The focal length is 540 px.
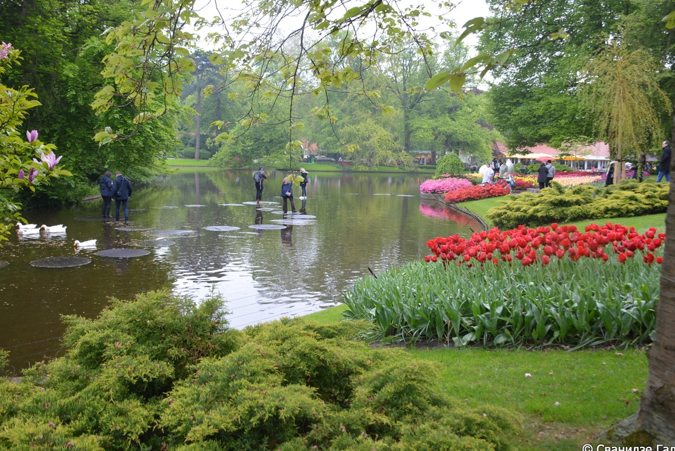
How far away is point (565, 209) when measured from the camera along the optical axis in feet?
50.9

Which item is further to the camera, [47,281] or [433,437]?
[47,281]

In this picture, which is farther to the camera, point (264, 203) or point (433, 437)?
point (264, 203)

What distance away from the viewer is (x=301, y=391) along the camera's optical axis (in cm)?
289

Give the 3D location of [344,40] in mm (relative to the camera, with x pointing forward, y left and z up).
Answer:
(4770, -58, 1633)

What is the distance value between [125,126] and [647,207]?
17.5 m

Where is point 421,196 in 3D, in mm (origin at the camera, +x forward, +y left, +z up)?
(32192, -4972, 1748)

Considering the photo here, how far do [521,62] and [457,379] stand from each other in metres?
30.4

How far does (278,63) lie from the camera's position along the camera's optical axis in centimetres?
557

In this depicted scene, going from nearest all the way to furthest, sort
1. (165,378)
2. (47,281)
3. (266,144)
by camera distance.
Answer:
(165,378), (47,281), (266,144)

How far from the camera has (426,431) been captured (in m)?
2.69

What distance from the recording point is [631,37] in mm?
23413

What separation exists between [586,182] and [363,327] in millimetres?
27841

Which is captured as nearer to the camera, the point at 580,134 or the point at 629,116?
the point at 629,116

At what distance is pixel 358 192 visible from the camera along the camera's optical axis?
34975mm

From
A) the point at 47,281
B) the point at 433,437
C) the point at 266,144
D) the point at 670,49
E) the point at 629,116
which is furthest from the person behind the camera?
the point at 266,144

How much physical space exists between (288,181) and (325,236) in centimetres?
502

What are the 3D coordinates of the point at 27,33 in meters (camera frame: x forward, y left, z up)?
(16.99, 9.74, 6.02)

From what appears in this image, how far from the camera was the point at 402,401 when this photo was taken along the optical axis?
2964mm

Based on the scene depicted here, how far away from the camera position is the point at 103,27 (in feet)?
64.3

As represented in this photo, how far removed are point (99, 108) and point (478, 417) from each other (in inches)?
140

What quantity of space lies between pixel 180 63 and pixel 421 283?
3.61 m

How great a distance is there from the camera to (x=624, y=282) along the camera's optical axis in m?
5.75
